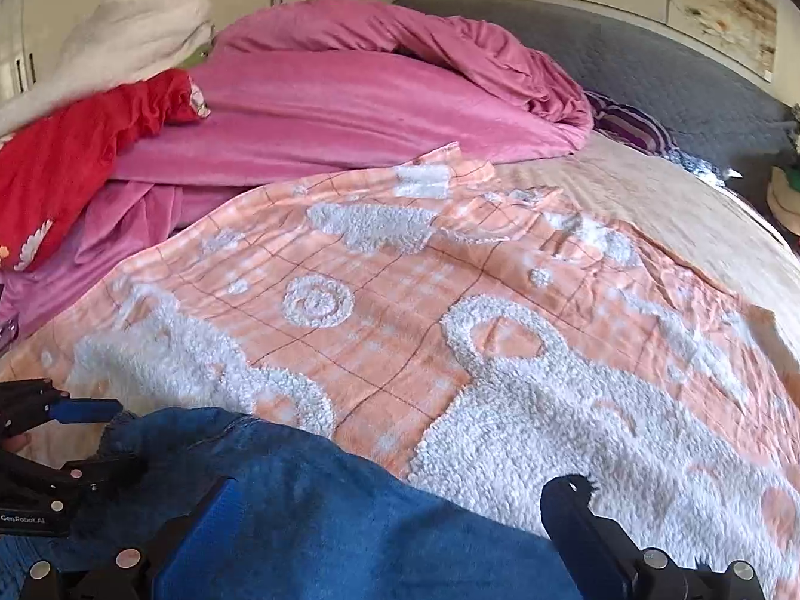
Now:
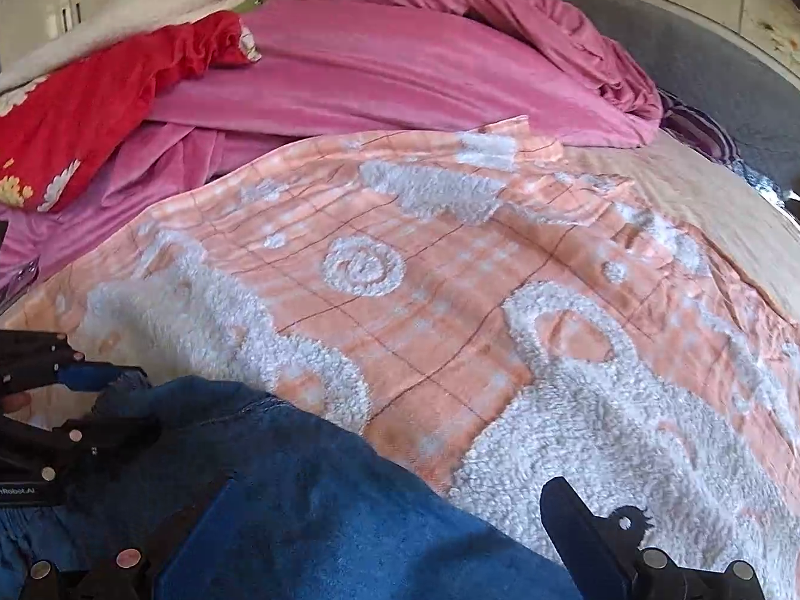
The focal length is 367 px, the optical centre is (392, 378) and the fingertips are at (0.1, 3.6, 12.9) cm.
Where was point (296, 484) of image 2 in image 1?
[280, 481]
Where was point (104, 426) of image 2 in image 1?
[103, 463]
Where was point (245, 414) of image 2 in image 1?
[228, 431]
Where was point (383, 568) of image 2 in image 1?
[361, 543]
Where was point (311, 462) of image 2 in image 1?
[291, 462]
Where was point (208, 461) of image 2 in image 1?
[199, 475]
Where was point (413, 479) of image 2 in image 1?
[377, 469]
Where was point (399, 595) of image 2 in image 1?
[377, 565]
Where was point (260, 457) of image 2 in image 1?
[246, 462]
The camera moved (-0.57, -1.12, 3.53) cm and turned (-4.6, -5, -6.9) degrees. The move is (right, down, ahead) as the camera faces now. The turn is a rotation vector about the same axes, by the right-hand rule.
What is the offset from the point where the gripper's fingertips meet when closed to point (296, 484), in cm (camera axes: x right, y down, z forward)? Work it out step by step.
Match in image 1: (280, 481)
Lens distortion: small
With the camera's turn undone = (280, 481) rotated by (4.6, 5, 6.9) degrees = (306, 436)
Disparity in y = 436 - 484 = -48 px
Pixels from centre = 436 - 378 = 58 px
Depth = (focal length · move down - pixels from centre · move ahead) / disparity = (367 · (-1.12) - 58 · 3.53) / (-48) = (-411.04 - 204.74) / (-48) = -615.78 / (-48) = 12.8 cm
Right of the camera ≈ -3.5 cm
Down from the camera ≈ 3.9 cm
Offset = (right, down, depth) - fingertips = (-3.5, 3.9, 12.8) - (0.1, 3.6, 12.9) = (-3.6, 0.3, -0.1) cm
Would the fingertips close on that exact spot? maybe
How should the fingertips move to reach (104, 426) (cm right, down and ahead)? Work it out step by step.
Match in image 1: (103, 463)
Lens distortion: too large to triangulate
Estimated depth ≈ 13.3 cm
Right of the camera ≈ -13.7 cm
Down from the camera ≈ 2.3 cm
Offset = (right, down, depth) - fingertips = (-13.7, 2.3, 13.3) - (0.1, 3.6, 12.9) = (-13.8, -1.3, 0.4) cm
Would the fingertips close on that exact spot? no
